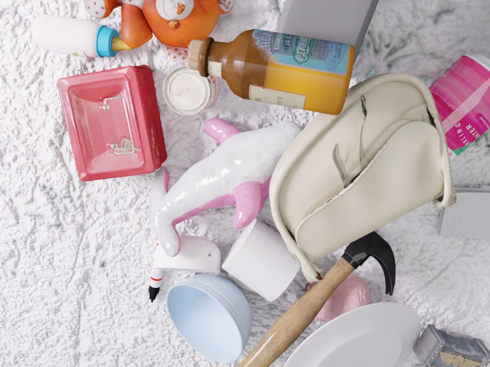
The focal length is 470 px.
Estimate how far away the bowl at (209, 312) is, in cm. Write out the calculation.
Edge pixels: (212, 274), (212, 361)
Actual span parallel to the image plane ≈ 13.9 cm
Apparent span = 361 - 274 = 87 px
Depth = focal length × actual span / apparent span = 470 × 13.9 / 87 = 75.1 cm
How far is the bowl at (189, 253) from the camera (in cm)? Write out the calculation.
Edge pixels: (155, 250), (220, 256)
Actual span parallel to the image plane ≈ 10.2 cm
Apparent span = √((220 - 155)² + (256 - 250)²) = 65 px
Depth = focal length × actual span / apparent span = 470 × 10.2 / 65 = 73.8 cm
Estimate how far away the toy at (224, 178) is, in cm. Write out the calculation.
Edge pixels: (166, 254), (300, 128)
Actual span parallel to the image plane ≈ 26.8 cm
Apparent span = √((300 - 166)² + (254 - 128)²) = 184 px
Depth = focal length × actual span / apparent span = 470 × 26.8 / 184 = 68.5 cm
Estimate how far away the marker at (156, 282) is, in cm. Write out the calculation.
Edge pixels: (158, 268), (151, 302)
Actual span parallel to the image plane ≈ 5.7 cm
Apparent span = √((158 - 151)² + (302 - 268)²) = 35 px
Depth = focal length × actual span / apparent span = 470 × 5.7 / 35 = 76.5 cm
